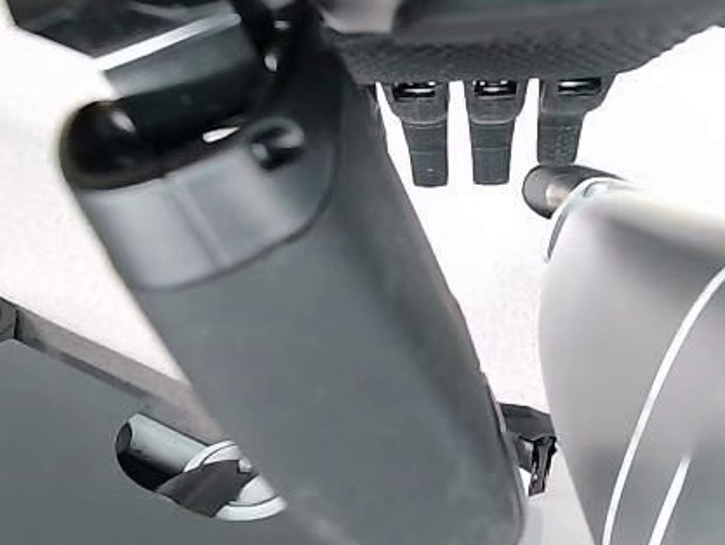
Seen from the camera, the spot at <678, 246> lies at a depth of 11 cm.
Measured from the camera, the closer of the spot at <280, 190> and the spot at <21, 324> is the spot at <280, 190>.
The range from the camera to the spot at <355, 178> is 7 cm.
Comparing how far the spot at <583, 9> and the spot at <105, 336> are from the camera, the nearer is the spot at <583, 9>.
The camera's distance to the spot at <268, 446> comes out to 8 cm.
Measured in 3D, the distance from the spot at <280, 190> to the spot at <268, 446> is 4 cm.
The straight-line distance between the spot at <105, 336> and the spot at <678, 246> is 76 cm.
